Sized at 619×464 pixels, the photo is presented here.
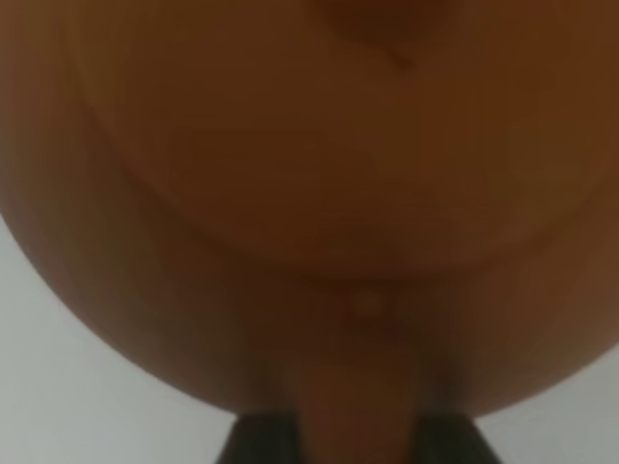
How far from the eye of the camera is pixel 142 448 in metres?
0.334

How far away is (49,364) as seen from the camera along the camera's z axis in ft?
1.090

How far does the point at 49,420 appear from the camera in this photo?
1.121 feet

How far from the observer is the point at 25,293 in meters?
0.322

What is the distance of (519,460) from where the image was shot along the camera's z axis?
29.5 centimetres

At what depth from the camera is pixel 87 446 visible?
341 millimetres

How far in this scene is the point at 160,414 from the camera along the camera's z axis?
1.068 ft

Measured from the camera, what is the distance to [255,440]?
0.098 meters
